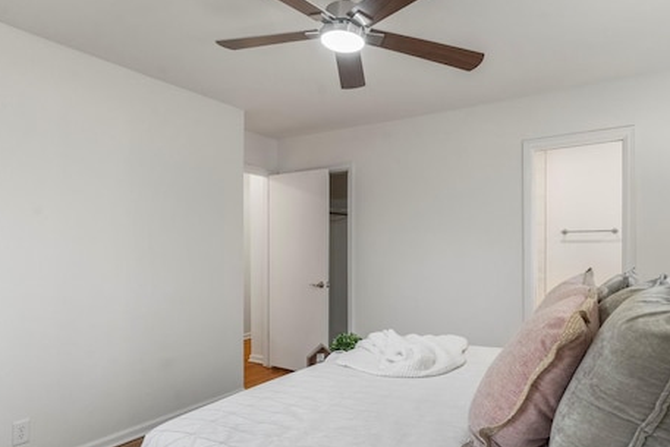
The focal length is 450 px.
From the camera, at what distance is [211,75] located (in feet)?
10.6

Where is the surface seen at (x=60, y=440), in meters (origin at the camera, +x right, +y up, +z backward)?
(-1.63, -1.30, -2.64)

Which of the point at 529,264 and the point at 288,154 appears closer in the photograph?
the point at 529,264

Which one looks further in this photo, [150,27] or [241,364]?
[241,364]

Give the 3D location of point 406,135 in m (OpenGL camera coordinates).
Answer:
(0.67, 0.80, -4.16)

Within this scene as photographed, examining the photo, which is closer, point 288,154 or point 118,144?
point 118,144

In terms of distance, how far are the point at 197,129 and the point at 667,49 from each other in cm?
325

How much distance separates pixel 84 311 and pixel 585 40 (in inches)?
136

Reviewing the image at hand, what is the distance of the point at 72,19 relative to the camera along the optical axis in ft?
8.30

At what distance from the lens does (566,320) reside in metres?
1.11

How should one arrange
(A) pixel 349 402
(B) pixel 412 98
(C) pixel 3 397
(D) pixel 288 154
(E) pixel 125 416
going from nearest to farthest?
(A) pixel 349 402
(C) pixel 3 397
(E) pixel 125 416
(B) pixel 412 98
(D) pixel 288 154

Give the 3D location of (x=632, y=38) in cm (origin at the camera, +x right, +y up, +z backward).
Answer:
(174, 107, -261)

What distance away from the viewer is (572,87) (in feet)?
11.0

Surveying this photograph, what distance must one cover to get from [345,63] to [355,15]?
1.18ft

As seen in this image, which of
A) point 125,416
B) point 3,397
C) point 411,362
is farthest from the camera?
point 125,416

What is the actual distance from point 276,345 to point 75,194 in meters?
2.59

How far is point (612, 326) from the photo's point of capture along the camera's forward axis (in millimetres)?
955

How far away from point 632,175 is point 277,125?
3.04 meters

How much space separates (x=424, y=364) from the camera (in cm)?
199

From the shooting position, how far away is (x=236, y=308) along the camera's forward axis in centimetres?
385

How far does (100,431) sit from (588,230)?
14.7 feet

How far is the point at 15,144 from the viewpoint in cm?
258

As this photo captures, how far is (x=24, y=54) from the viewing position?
8.73 ft
